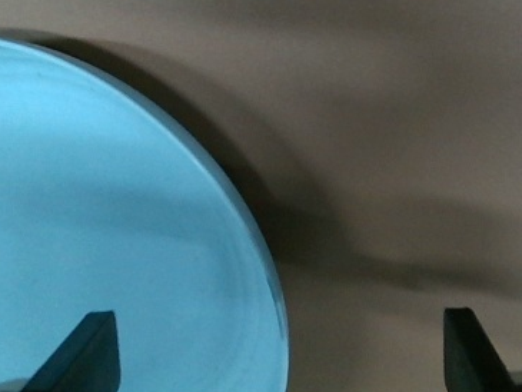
### Check whether the light blue plate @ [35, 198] lies right of the TCP. (Y/N)
N.

### Distance the end effector must still advance to come level with the light blue plate? (Unit: inches) No need to be exact.
2 inches.

